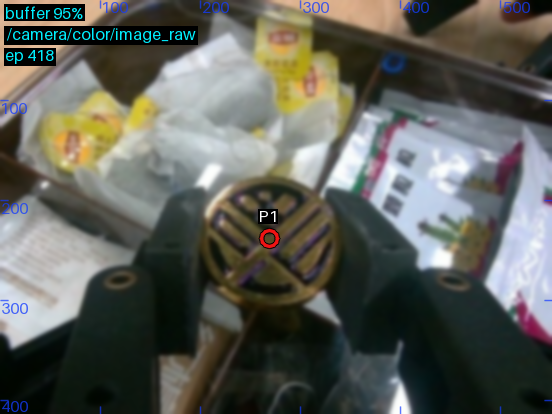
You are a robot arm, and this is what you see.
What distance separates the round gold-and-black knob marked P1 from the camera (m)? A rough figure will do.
0.08
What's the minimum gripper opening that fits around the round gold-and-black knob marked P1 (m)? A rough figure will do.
0.03
